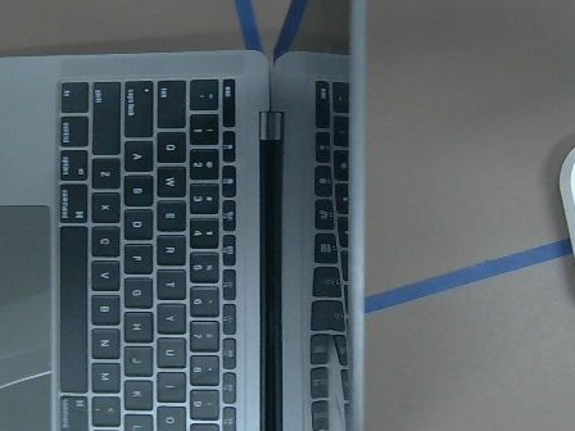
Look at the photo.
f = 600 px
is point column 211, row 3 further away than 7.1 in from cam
Yes.
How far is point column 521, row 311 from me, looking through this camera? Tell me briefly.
Close to 14.0 in.
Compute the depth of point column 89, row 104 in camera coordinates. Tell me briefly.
Around 13.4 in.
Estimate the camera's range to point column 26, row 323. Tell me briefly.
13.3 in from the camera.
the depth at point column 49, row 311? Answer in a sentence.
I'd say 13.3 in.
